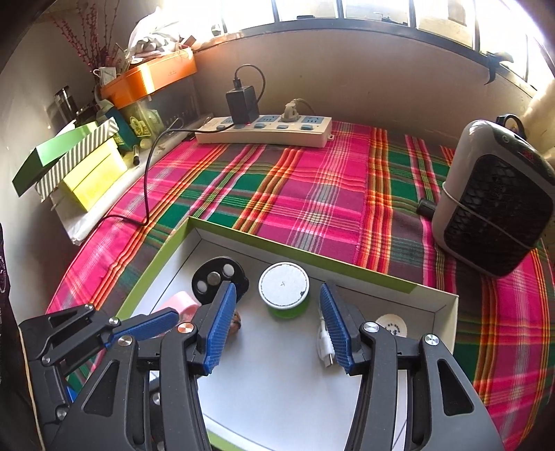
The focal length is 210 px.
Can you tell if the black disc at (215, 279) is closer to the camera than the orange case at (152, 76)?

Yes

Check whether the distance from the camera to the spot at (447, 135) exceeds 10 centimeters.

Yes

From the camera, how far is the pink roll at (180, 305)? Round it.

Around 15 centimeters

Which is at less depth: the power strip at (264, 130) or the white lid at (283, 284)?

The white lid

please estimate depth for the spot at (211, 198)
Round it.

Around 26 centimeters

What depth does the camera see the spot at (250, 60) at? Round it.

Around 37 centimeters

